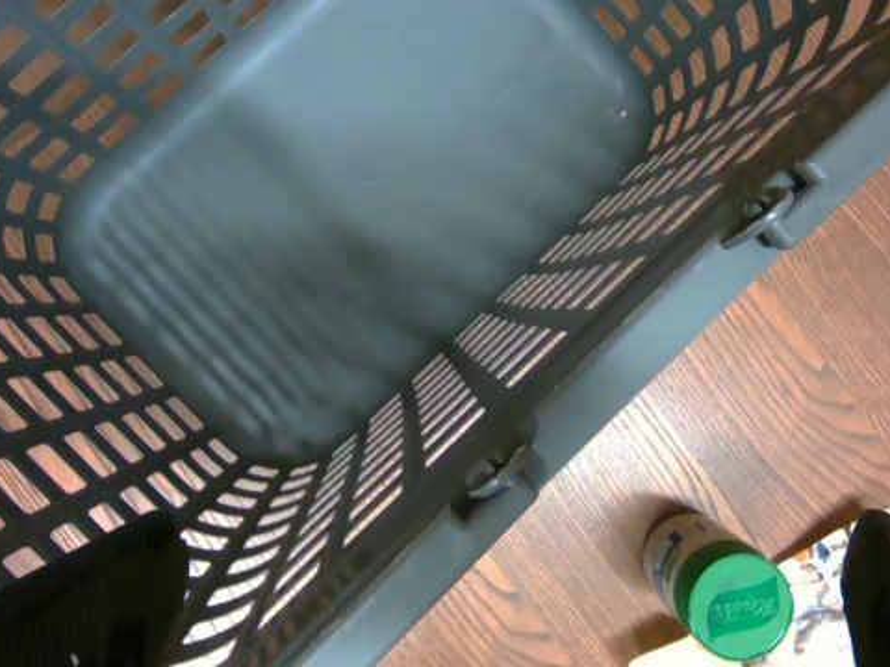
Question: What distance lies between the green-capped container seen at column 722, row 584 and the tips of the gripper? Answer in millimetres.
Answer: Looks like 319 mm.

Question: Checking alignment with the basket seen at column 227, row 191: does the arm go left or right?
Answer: Looks like left.

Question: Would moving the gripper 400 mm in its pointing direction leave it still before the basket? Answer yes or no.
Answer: No.

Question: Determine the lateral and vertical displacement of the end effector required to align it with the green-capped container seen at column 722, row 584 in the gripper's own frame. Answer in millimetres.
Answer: Go 143 mm right and 218 mm down.

